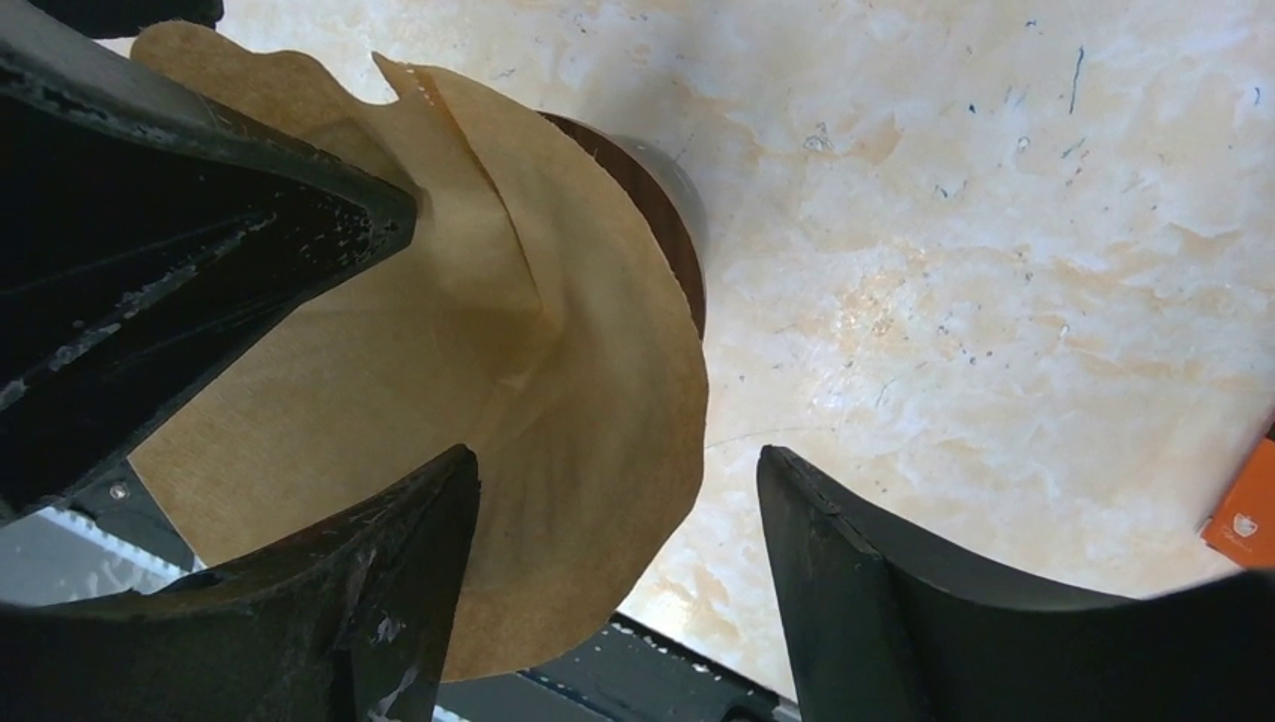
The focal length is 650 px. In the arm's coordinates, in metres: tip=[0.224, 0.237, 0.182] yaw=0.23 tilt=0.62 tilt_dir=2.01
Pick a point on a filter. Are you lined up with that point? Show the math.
Filter: at (481, 361)
Where the gripper would land if it went straight down: (620, 455)
Error right in the picture ≈ -0.034 m
Error up in the picture ≈ 0.019 m
Picture right, in the arm's axes = (cos(yaw), sin(yaw)) = (cos(0.23), sin(0.23)) = (0.974, 0.228)
Picture up, in the arm's axes = (-sin(yaw), cos(yaw)) = (-0.228, 0.974)
Move = error right · picture right + error up · picture up = -0.034 · (0.974, 0.228) + 0.019 · (-0.228, 0.974) = (-0.037, 0.011) m
New position = tip + move = (0.224, 0.237) + (-0.037, 0.011) = (0.187, 0.248) m
Distance to move = √((-0.037)² + 0.011²) = 0.039 m
Lined up (within 0.02 m)? 0.039 ≥ 0.02, so no
